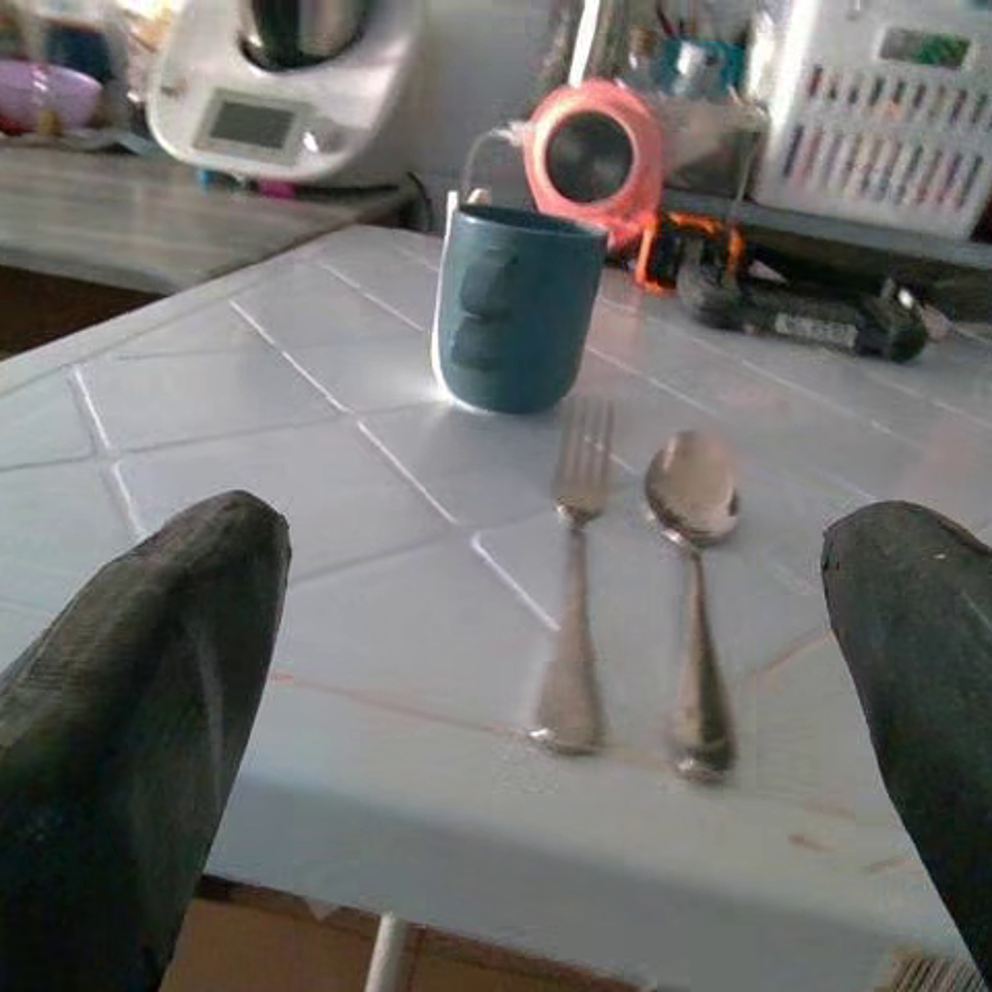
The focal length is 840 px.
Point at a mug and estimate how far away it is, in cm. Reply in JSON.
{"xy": [521, 269], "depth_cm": 36.5}
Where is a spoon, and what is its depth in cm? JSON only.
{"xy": [691, 480], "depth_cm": 33.8}
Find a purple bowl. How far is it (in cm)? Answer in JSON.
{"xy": [71, 94], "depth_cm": 103.8}
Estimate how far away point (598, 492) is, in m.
0.343
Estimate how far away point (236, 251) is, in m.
0.661
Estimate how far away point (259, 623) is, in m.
0.091
